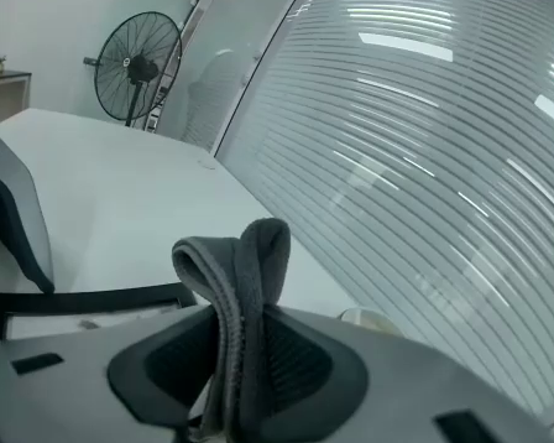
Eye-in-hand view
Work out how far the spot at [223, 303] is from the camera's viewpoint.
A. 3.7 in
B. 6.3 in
A.
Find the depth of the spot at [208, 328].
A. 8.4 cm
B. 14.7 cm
A.
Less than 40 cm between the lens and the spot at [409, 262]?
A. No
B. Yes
B.
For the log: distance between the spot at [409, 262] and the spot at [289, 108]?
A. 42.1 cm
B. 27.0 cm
A.
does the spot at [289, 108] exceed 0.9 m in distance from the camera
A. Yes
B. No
B.
